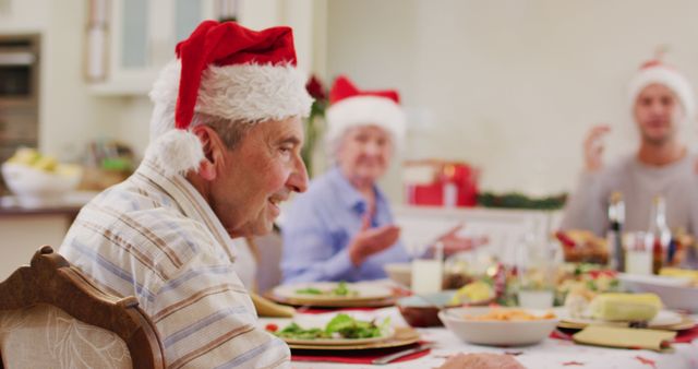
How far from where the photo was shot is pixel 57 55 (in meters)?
5.77

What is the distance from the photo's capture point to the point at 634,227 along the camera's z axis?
372cm

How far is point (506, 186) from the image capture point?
212 inches

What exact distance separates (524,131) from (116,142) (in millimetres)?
2955

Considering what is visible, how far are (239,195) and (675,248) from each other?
1.92 m

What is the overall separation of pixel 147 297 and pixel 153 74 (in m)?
4.90

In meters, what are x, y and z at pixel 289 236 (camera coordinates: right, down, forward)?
(-0.21, 0.18, 2.90)

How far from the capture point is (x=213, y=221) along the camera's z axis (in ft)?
4.08

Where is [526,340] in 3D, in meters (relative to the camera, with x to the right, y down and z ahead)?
(0.30, 0.27, 1.43)

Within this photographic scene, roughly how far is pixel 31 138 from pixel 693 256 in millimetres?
4590

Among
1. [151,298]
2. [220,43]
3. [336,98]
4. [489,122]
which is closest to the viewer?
[151,298]

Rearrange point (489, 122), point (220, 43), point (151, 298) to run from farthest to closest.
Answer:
point (489, 122)
point (220, 43)
point (151, 298)

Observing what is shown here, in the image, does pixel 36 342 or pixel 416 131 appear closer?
pixel 36 342

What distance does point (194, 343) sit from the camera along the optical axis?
3.32 feet

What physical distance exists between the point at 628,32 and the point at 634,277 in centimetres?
330

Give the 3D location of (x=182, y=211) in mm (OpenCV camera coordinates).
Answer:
(-239, 38, 1204)

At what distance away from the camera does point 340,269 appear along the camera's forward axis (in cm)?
258

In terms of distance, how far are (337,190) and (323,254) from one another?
307 mm

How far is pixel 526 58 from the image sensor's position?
5.35m

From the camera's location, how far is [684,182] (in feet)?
11.9

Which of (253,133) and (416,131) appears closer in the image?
(253,133)

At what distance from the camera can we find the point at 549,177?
17.3ft

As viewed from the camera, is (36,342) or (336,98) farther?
(336,98)
